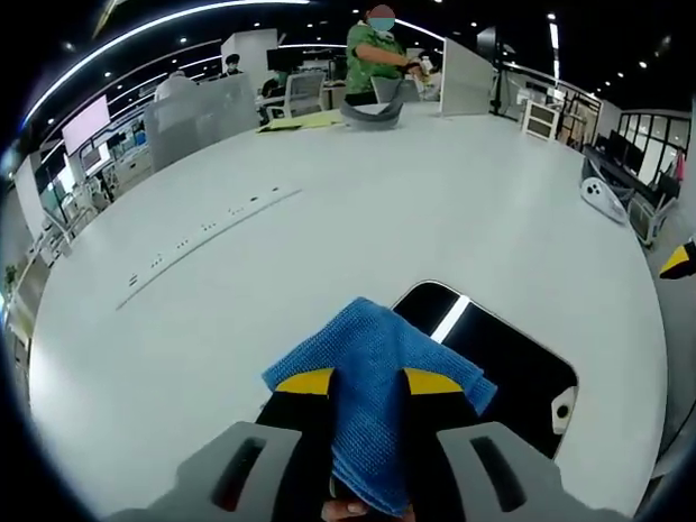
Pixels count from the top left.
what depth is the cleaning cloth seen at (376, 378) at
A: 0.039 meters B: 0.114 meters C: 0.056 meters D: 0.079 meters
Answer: B
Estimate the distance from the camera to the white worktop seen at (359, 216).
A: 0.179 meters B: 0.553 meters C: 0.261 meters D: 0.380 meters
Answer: C
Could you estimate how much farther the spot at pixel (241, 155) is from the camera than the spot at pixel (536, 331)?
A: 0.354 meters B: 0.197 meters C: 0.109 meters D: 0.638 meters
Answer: A
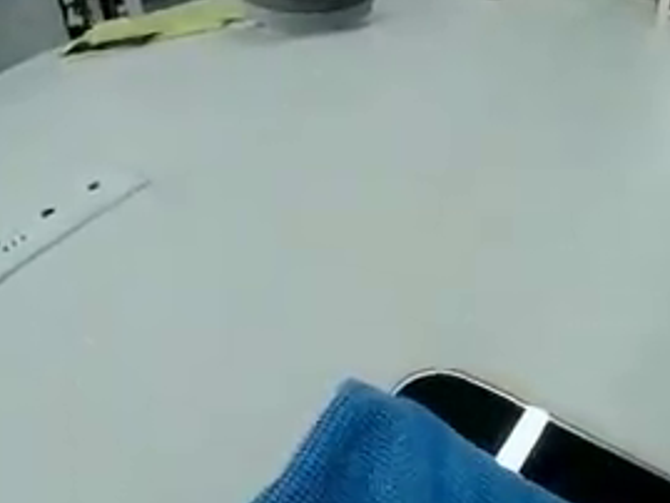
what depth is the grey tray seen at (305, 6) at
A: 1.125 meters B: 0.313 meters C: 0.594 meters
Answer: C
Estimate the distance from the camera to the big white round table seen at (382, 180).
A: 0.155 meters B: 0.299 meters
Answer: B
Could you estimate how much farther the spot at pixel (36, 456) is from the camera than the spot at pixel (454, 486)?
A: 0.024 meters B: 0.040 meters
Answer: B
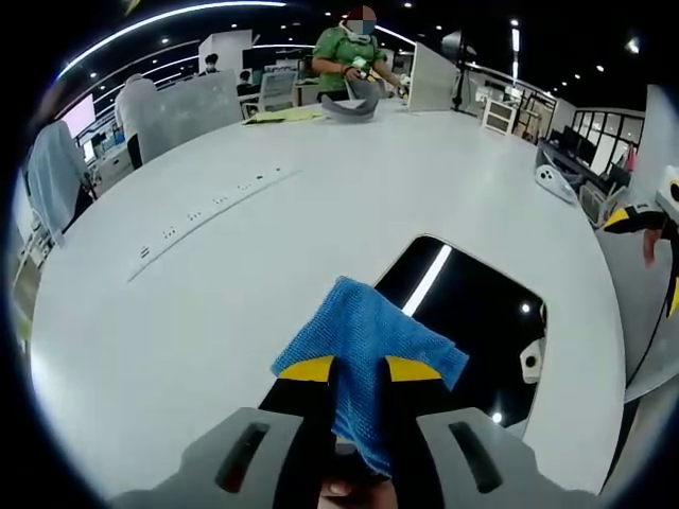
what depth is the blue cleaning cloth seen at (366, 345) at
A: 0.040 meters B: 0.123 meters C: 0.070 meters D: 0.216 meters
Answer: B
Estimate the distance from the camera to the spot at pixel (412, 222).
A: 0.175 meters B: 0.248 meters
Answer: B
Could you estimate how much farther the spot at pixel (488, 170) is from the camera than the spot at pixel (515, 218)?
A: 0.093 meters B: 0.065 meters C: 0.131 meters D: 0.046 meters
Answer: C
